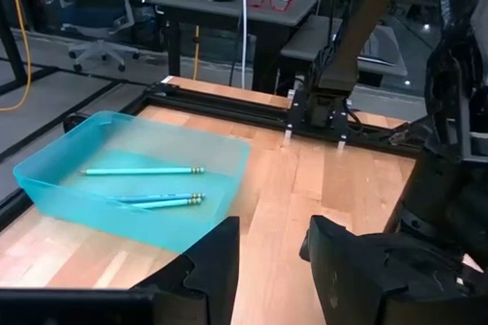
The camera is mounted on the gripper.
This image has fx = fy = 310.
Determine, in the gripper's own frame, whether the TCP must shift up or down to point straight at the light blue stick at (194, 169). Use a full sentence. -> To aim directly at the light blue stick at (194, 169), the end effector must shift, in its own frame, down.
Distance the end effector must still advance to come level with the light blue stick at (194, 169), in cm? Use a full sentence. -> Along the tool axis, the light blue stick at (194, 169) sits beyond the tool tip by 39.0 cm.
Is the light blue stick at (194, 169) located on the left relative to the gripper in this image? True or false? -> True.
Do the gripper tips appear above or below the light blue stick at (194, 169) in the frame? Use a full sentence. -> In the frame, the gripper tips are below the light blue stick at (194, 169).
